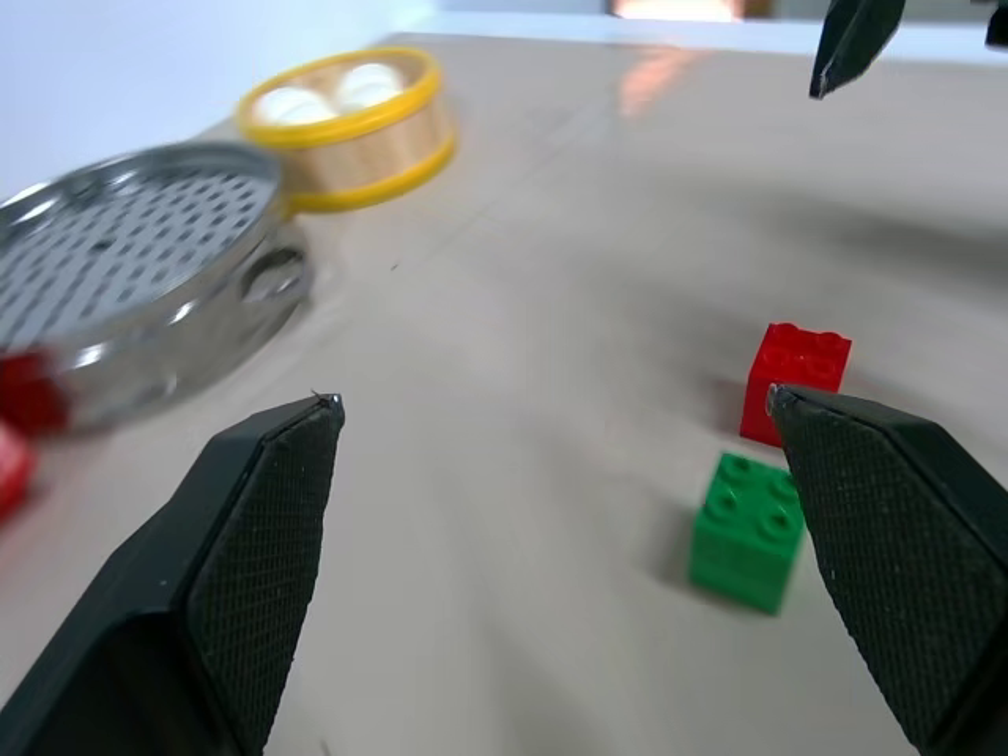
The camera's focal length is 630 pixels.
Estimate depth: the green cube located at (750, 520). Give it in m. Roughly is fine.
0.18
